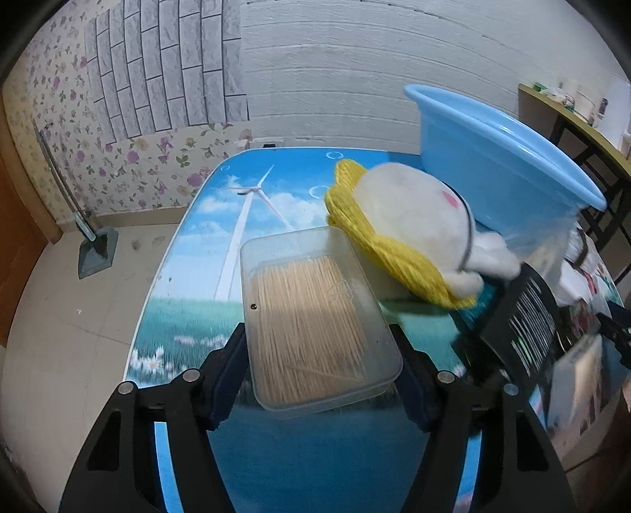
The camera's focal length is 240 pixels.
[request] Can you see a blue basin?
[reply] yes
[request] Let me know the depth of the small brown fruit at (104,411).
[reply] no small brown fruit visible
